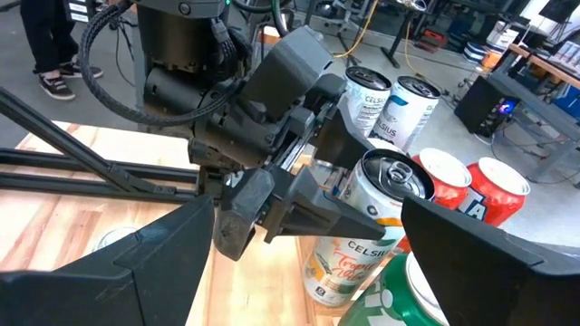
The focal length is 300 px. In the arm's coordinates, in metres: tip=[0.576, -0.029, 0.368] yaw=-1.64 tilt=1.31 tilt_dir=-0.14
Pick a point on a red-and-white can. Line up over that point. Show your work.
Red-and-white can: at (498, 191)
Spot straight below the gripper: below the picture
Offset right in the picture: about 0.223 m
Offset up in the picture: about 0.141 m
Picture right, in the arm's axes = (cos(yaw), sin(yaw)) = (cos(-1.64), sin(-1.64)) = (-0.069, -0.998)
Picture up, in the arm's axes = (-sin(yaw), cos(yaw)) = (0.998, -0.069)
Move = offset right * picture right + offset up * picture up = 0.223 * (-0.069, -0.998) + 0.141 * (0.998, -0.069) = (0.125, -0.232) m
New position = tip + move = (0.576, -0.029) + (0.125, -0.232) = (0.701, -0.261) m
Length of the move = sqrt(0.125^2 + (-0.232)^2) = 0.264 m
Lined up to begin with (within 0.02 m)? 0.264 >= 0.02, so no
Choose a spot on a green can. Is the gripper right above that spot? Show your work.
Green can: at (397, 302)
Spot straight below the gripper: below the picture
Offset right in the picture: about 0.082 m
Offset up in the picture: about 0.021 m
Picture right, in the arm's axes = (cos(yaw), sin(yaw)) = (cos(-1.64), sin(-1.64)) = (-0.069, -0.998)
Picture up, in the arm's axes = (-sin(yaw), cos(yaw)) = (0.998, -0.069)
Move = offset right * picture right + offset up * picture up = 0.082 * (-0.069, -0.998) + 0.021 * (0.998, -0.069) = (0.015, -0.083) m
New position = tip + move = (0.576, -0.029) + (0.015, -0.083) = (0.591, -0.112) m
Length of the move = sqrt(0.015^2 + (-0.083)^2) = 0.084 m
Lined up (within 0.02 m)? 0.084 >= 0.02, so no
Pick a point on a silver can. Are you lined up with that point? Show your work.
Silver can: at (367, 91)
Spot straight below the gripper: below the picture
Offset right in the picture: about 0.081 m
Offset up in the picture: about 0.216 m
Picture right, in the arm's axes = (cos(yaw), sin(yaw)) = (cos(-1.64), sin(-1.64)) = (-0.069, -0.998)
Picture up, in the arm's axes = (-sin(yaw), cos(yaw)) = (0.998, -0.069)
Move = offset right * picture right + offset up * picture up = 0.081 * (-0.069, -0.998) + 0.216 * (0.998, -0.069) = (0.210, -0.096) m
New position = tip + move = (0.576, -0.029) + (0.210, -0.096) = (0.786, -0.125) m
Length of the move = sqrt(0.210^2 + (-0.096)^2) = 0.231 m
Lined up (within 0.02 m)? 0.231 >= 0.02, so no
